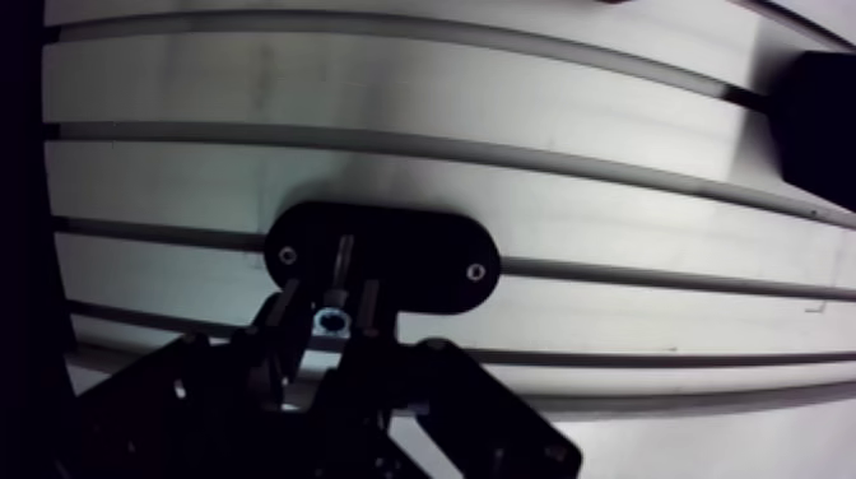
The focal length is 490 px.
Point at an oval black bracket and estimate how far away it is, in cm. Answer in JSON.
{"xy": [423, 251], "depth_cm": 20.7}
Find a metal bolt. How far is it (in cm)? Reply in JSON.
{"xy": [287, 254], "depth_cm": 20.9}
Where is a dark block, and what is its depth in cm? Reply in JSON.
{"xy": [813, 96], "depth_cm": 17.8}
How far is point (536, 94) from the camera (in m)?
0.195
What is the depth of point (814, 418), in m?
0.266
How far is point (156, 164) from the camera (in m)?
0.201
